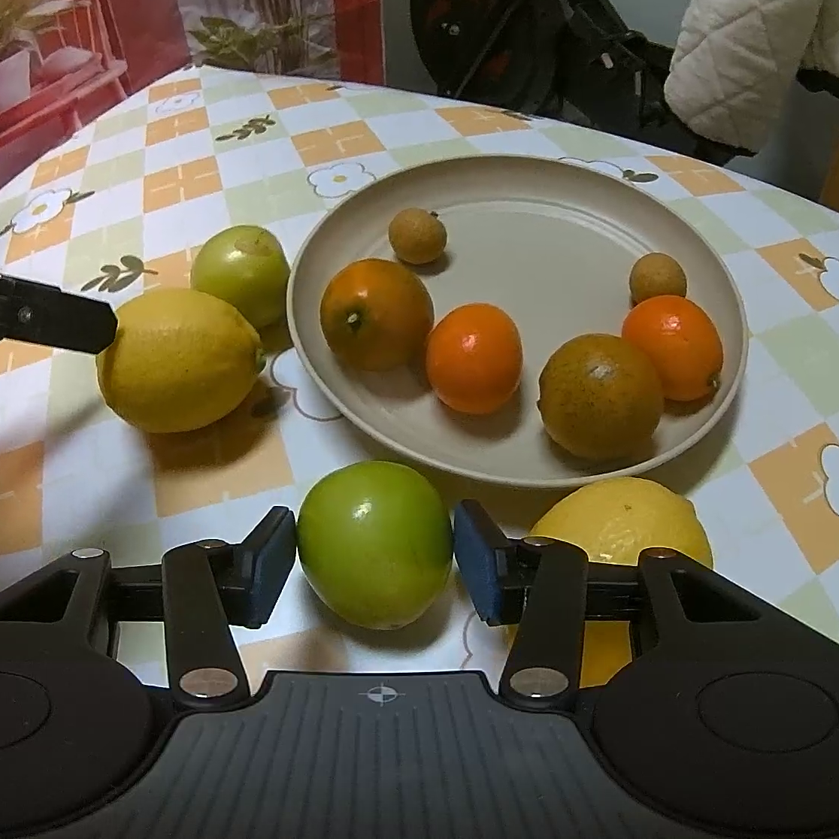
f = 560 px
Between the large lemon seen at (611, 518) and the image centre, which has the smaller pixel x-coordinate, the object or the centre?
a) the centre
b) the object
a
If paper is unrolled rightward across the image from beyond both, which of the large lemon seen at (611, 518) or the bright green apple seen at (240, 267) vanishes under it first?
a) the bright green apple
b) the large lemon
a
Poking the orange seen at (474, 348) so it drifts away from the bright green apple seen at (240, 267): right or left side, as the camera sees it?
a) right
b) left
b
